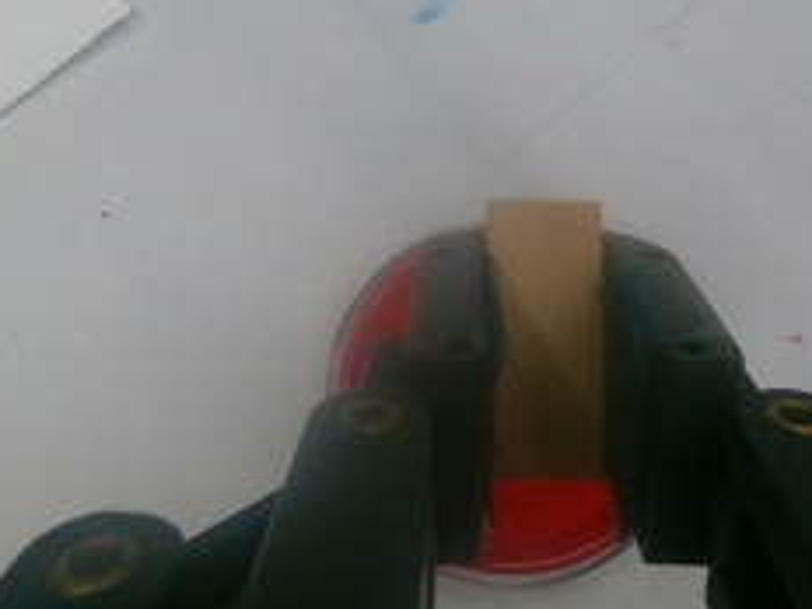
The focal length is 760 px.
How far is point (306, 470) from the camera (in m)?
0.07
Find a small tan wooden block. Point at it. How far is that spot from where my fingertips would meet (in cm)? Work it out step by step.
Where the fingertips would meet: pixel (537, 334), depth ≈ 11.2 cm
Small tan wooden block: pixel (544, 232), depth ≈ 10.1 cm
Ahead = object depth − fingertip depth = 10.1 − 11.2 = -1.1 cm
Right of the fingertips ≈ 0.0 cm
Down from the fingertips ≈ -1.4 cm
Distance = √(ahead² + right² + down²) = √((-1.1)² + 0.0² + (-1.4)²) = 1.8 cm
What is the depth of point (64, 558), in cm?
6.0
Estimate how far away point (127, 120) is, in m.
0.19
